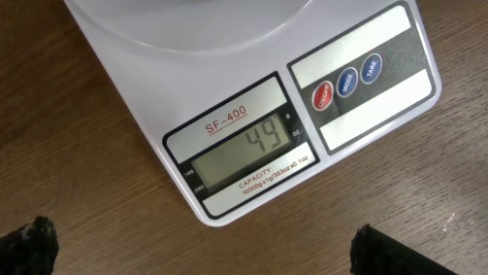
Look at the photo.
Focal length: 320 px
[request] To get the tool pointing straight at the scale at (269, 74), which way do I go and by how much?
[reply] right by 1.2 inches; up by 1.1 inches
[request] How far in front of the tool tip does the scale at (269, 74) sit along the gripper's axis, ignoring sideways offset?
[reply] 3.3 inches
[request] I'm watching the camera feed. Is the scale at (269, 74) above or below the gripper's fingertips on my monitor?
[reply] above
